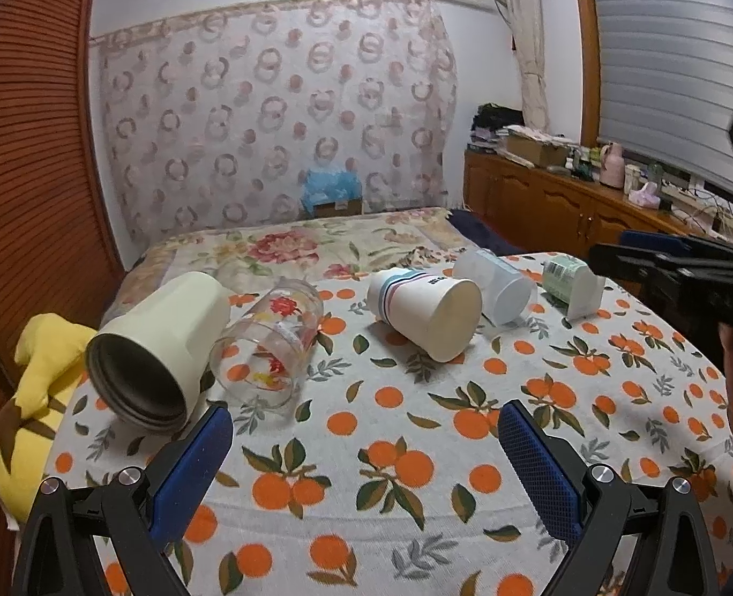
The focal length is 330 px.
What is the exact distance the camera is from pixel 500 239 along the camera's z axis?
122.0 centimetres

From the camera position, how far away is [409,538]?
144 millimetres

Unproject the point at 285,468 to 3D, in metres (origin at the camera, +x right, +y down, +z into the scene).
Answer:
(-0.052, 0.108, 0.185)

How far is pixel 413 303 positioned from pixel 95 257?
1.17 m

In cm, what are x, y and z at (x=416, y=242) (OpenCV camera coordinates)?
(18.8, -20.9, 121.9)

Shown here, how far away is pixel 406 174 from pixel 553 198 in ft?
3.31

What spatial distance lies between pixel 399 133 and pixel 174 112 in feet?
4.79

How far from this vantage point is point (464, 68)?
1841 mm

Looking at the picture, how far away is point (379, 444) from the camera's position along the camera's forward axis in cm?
20.2

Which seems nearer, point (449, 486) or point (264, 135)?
point (449, 486)

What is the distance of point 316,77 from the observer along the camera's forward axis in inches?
66.92

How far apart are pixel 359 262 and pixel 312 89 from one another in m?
1.40

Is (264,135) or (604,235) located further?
(264,135)

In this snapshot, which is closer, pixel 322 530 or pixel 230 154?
pixel 322 530

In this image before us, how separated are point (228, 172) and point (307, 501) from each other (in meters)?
2.08

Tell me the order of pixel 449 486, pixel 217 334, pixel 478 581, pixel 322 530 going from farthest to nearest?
pixel 217 334 > pixel 449 486 > pixel 322 530 > pixel 478 581

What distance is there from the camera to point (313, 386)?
0.822ft

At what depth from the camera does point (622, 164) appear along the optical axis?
1.21 m

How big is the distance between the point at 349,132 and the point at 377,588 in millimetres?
2192

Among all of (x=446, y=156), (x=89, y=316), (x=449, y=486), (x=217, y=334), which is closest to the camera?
(x=449, y=486)

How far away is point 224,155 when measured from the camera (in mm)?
1780

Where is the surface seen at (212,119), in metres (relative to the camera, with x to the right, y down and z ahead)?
(-0.936, -1.102, 1.645)

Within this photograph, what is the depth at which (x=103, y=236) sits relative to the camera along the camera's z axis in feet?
3.04
